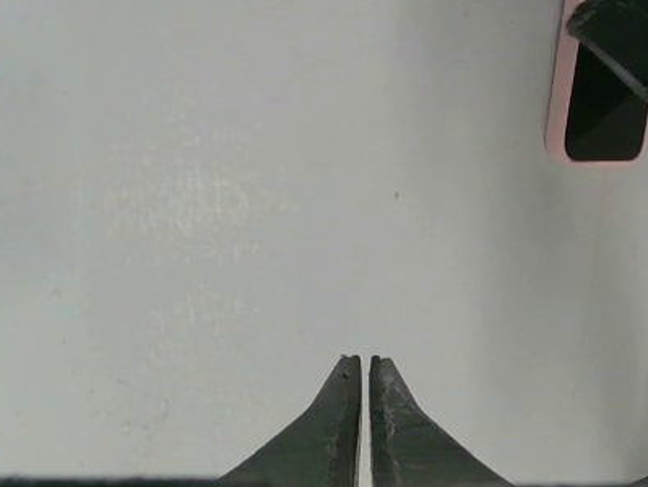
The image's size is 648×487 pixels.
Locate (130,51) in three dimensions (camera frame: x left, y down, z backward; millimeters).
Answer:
(62, -62, -215)

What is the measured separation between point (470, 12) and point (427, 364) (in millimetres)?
167

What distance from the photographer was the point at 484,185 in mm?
312

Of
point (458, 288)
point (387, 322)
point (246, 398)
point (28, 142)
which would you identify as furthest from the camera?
point (458, 288)

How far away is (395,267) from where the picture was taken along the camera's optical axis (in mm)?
291

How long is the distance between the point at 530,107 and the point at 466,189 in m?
0.056

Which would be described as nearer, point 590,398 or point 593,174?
point 593,174

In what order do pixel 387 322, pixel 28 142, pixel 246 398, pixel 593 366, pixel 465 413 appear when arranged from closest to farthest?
1. pixel 28 142
2. pixel 246 398
3. pixel 387 322
4. pixel 465 413
5. pixel 593 366

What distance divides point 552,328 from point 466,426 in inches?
3.14

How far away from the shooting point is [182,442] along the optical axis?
0.250 meters

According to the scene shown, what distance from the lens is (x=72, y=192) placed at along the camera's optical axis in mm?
213

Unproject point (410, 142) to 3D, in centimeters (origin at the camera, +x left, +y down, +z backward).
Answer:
(-3.8, -4.5, -28.2)

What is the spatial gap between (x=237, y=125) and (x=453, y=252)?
12.7 cm

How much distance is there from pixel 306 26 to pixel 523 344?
0.698 feet

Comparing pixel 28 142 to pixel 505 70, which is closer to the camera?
pixel 28 142

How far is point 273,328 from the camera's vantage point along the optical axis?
263 mm

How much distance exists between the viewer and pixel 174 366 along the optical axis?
0.797 ft

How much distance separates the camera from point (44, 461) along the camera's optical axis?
224 mm

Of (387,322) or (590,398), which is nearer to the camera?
(387,322)

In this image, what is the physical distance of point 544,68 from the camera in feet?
1.047

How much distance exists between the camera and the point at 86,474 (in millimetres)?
233

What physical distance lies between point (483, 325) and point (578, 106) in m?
0.123

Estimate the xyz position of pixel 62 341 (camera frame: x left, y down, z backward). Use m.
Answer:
(0.089, 0.033, -0.220)
